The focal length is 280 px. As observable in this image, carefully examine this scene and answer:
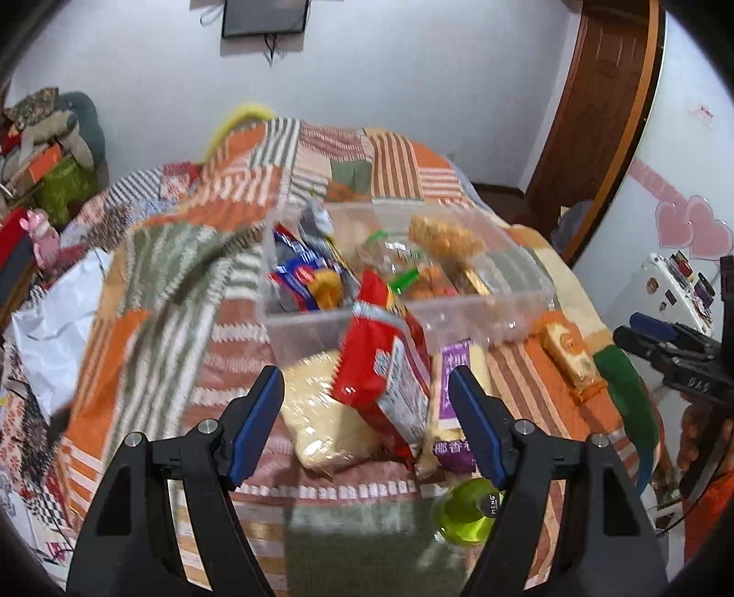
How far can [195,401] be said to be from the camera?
0.620 feet

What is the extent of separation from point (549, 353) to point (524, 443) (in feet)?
0.809

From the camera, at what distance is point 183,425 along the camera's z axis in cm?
16.8

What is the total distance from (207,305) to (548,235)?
2.192 m

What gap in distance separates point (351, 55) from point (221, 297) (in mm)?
1480

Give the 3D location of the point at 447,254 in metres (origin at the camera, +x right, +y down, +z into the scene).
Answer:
(0.078, -0.042, 0.269)

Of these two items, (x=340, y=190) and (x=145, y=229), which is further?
(x=340, y=190)

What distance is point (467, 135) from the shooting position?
64.18 inches

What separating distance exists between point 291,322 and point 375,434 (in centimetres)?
8.7

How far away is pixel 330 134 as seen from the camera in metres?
0.664

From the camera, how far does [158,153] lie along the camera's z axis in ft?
3.501

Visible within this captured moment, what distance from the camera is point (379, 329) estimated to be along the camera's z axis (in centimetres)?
14.2

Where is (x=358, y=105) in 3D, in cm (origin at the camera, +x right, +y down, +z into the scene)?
(-5.0, -106.0, 130.8)

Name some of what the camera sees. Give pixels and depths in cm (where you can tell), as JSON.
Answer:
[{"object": "green bottle", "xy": [468, 510], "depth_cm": 11.8}, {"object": "purple-labelled pack", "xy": [444, 404]}, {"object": "orange-wrapped cake", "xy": [571, 358], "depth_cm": 22.6}, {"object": "clear plastic bin", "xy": [459, 317]}, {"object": "red snack bag", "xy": [390, 363], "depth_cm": 13.2}, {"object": "pale cracker pack", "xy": [321, 413], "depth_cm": 16.6}]

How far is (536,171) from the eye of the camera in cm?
185.8

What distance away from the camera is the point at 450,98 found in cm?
138.7

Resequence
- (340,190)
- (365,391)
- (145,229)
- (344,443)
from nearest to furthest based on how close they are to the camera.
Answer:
(365,391) → (344,443) → (145,229) → (340,190)

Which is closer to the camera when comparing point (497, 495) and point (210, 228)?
point (497, 495)
